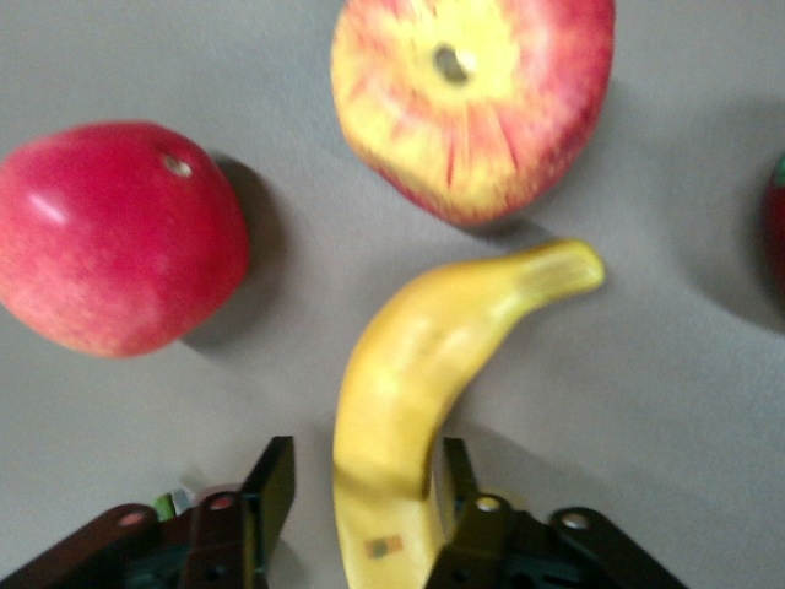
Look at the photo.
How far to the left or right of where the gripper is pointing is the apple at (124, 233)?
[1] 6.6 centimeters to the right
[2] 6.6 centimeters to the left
2
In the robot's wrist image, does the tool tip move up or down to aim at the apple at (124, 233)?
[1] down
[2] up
2
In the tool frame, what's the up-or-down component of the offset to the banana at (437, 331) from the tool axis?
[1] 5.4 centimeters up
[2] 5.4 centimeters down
1
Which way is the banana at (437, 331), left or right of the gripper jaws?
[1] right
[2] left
1
